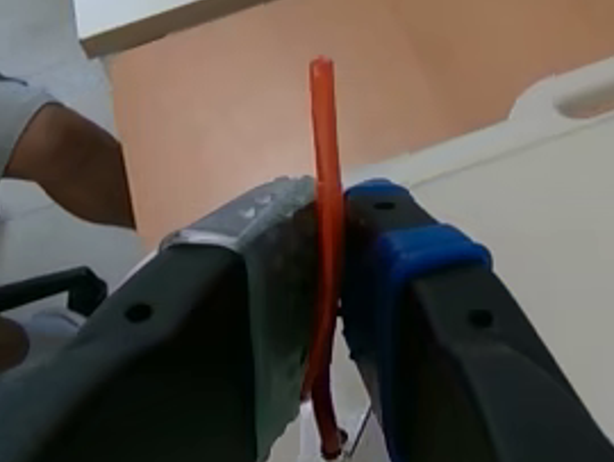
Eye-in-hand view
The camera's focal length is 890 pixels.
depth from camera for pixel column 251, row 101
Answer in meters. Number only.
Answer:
0.76
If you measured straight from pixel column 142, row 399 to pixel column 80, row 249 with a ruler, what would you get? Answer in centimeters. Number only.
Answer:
160
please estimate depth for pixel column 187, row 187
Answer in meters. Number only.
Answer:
0.72
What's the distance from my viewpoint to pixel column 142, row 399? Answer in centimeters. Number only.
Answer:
8
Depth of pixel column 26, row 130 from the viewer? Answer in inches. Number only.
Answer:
44
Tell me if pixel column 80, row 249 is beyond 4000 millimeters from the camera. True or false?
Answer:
false
